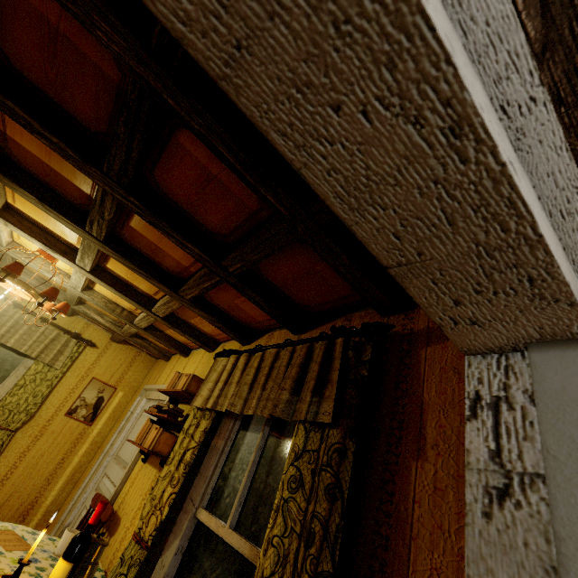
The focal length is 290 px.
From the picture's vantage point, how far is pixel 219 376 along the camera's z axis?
255 centimetres

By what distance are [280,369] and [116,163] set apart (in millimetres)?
1545

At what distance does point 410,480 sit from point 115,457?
438cm

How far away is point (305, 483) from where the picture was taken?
1316 mm

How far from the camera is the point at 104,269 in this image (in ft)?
10.00

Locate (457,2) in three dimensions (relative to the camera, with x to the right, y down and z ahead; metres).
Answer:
(0.20, -0.33, 0.34)

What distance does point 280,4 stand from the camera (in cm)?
30

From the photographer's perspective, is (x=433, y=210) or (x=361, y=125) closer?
(x=361, y=125)

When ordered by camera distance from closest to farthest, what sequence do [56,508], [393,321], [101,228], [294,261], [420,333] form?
[420,333] < [393,321] < [294,261] < [101,228] < [56,508]

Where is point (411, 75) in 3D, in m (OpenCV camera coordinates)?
(0.13, -0.23, 0.31)

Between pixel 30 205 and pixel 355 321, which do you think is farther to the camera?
pixel 30 205

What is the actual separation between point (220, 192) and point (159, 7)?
1342 millimetres

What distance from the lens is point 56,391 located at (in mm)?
4500

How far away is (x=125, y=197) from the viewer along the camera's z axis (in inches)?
69.7

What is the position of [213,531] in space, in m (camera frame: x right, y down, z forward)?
(-0.48, 1.54, 1.84)

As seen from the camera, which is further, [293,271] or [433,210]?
[293,271]

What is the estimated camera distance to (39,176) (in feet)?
6.98

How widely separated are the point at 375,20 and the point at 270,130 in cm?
17

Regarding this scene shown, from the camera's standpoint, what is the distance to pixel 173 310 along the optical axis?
2988mm

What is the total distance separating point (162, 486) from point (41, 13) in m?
2.85

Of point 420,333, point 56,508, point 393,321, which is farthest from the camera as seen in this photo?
point 56,508

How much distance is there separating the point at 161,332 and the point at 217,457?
233 centimetres

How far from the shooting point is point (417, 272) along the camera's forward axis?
0.52 metres
